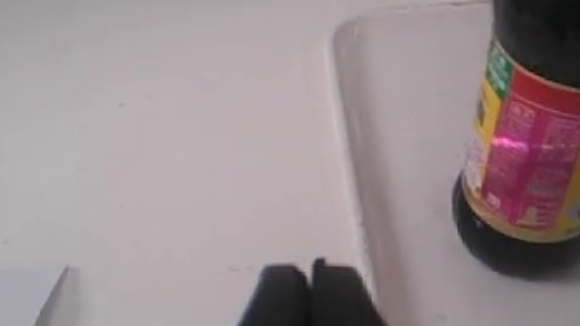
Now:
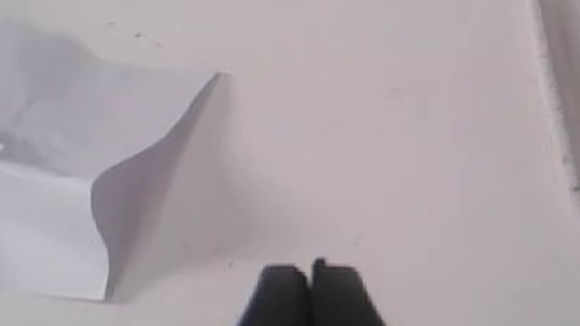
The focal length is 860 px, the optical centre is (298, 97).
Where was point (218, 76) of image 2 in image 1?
[65, 272]
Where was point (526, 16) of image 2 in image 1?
[342, 179]
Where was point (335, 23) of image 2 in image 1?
[173, 202]
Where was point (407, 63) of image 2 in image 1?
[241, 240]
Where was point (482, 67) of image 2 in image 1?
[307, 237]
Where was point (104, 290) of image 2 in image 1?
out of view
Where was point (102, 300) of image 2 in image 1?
out of view
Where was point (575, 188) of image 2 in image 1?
out of view
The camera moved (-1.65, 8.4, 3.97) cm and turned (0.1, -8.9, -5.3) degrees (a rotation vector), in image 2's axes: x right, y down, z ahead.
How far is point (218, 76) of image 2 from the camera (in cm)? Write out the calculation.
Match in image 1: (65, 272)
Lens distortion: small
With the camera's turn undone = (65, 272) rotated by (-0.1, 8.9, 5.3) degrees = (189, 253)
Shift in y = 253 − 76 = 177 px
Pixels from centre = 253 − 97 = 156 px
Depth = (focal length × move down − pixels from centre × move ahead) ÷ shift = (860 × 8.4 − 156 × 3.97) ÷ 177 = (7224 − 619.32) ÷ 177 = 6604.68 ÷ 177 = 37.3 cm
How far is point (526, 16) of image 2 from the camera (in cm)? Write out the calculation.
Match in image 1: (342, 179)
Lens distortion: small
With the camera's turn undone = (342, 179) rotated by (-0.1, 8.9, 5.3) degrees = (470, 192)
Shift in y = 192 − 16 = 176 px
Pixels from centre = 192 − 97 = 95 px
Depth = (focal length × move down − pixels from centre × move ahead) ÷ shift = (860 × 8.4 − 95 × 3.97) ÷ 176 = (7224 − 377.15) ÷ 176 = 6846.85 ÷ 176 = 38.9 cm
